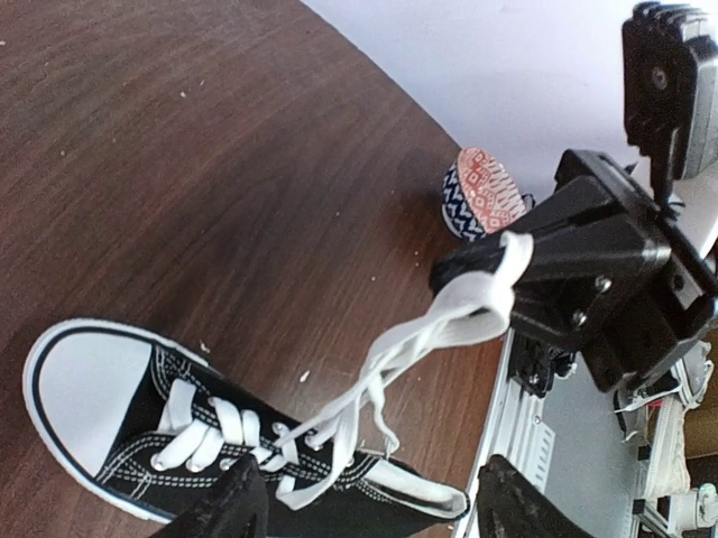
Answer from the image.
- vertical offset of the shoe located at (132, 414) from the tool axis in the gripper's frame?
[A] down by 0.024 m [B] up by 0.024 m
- [A]
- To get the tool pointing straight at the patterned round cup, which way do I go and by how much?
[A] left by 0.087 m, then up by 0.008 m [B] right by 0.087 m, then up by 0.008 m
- [B]
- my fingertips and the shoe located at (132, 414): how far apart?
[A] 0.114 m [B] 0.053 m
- [A]
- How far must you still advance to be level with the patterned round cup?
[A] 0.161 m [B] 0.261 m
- [B]
